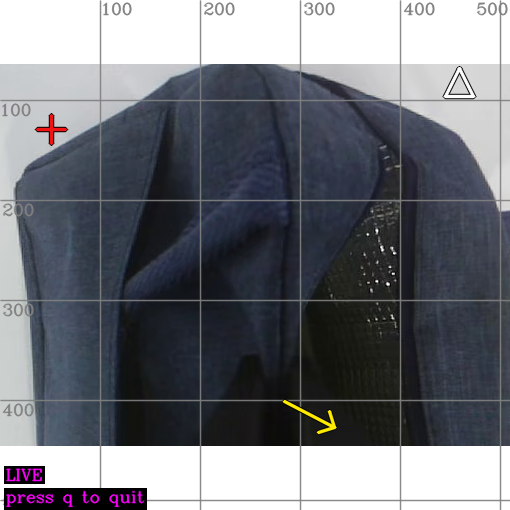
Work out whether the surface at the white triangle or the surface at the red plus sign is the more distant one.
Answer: the surface at the white triangle
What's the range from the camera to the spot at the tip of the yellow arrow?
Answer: 8.5 cm
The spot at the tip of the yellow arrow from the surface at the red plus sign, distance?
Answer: 30.5 cm
